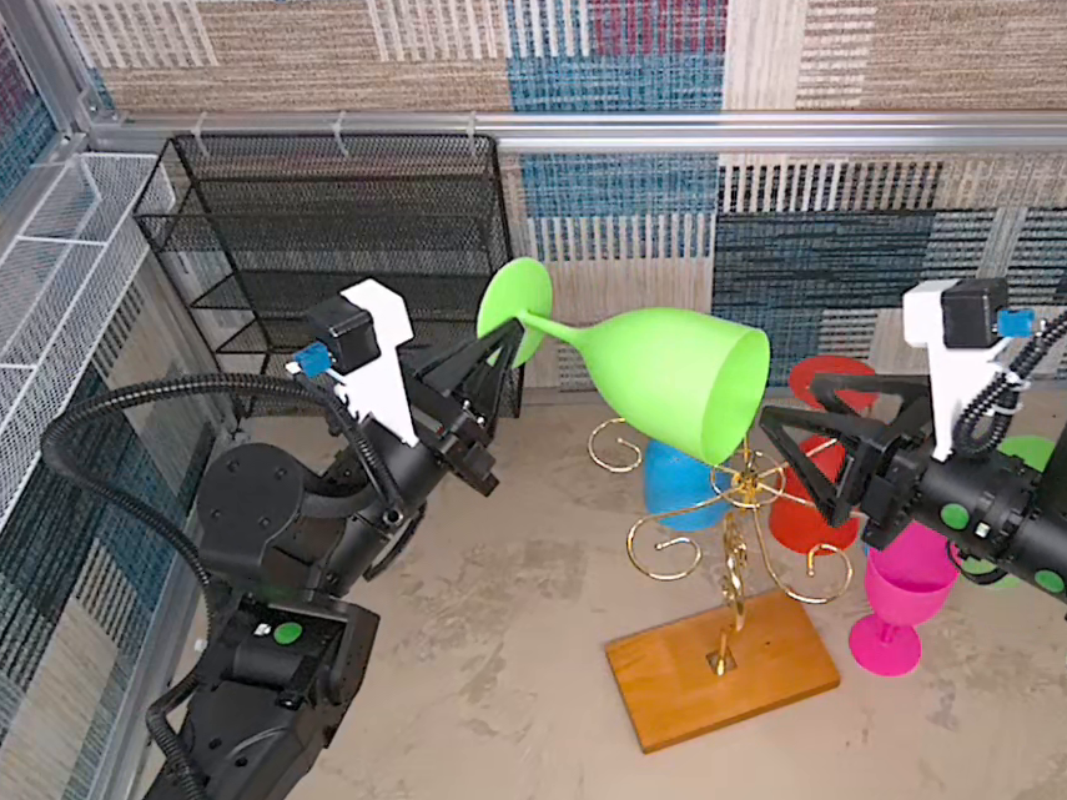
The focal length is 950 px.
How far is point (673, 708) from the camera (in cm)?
94.7
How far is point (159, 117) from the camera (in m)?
0.943
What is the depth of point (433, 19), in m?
0.883
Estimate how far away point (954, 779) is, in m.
0.907
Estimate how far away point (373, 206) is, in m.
1.039
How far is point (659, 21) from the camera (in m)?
0.891
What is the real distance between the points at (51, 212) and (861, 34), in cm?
77.6
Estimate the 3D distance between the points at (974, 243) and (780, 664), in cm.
54.8
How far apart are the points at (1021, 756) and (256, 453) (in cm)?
76.2
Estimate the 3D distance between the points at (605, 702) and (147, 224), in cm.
63.0
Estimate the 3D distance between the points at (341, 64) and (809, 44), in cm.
45.2
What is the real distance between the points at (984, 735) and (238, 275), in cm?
94.9
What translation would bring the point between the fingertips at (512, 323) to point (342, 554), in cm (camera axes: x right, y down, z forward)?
-9.3, 14.5, -5.3
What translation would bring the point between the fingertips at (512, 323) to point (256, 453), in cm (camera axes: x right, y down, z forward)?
-11.7, 8.8, -11.8
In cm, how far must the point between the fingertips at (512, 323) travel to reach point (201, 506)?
22.1
